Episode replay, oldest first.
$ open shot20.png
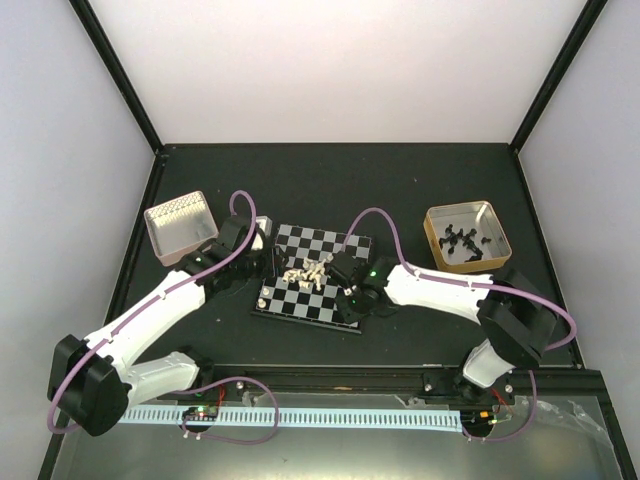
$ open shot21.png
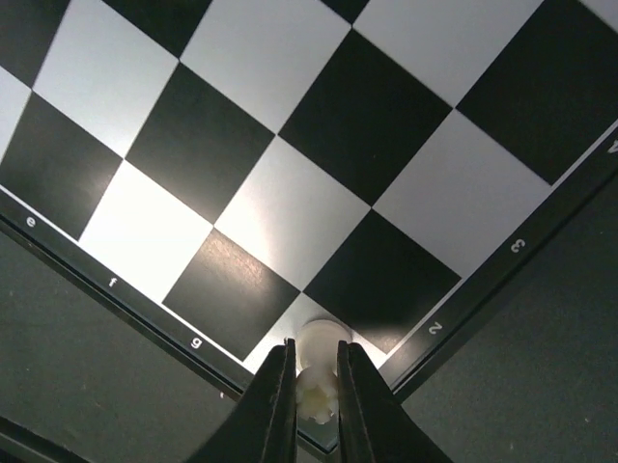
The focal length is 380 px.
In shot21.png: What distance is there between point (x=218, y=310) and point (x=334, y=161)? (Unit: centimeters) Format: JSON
{"answer_cm": 5.7}
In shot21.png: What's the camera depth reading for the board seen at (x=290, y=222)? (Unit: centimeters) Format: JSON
{"answer_cm": 10.5}
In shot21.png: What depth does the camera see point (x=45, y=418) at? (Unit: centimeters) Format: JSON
{"answer_cm": 15.8}
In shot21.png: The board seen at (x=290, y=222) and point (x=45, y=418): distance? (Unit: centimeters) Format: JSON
{"answer_cm": 14.3}
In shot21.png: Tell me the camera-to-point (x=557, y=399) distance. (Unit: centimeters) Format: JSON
{"answer_cm": 12.4}
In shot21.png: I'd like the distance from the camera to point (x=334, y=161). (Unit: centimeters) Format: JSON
{"answer_cm": 9.9}
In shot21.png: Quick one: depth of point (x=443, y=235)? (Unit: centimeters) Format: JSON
{"answer_cm": 10.1}
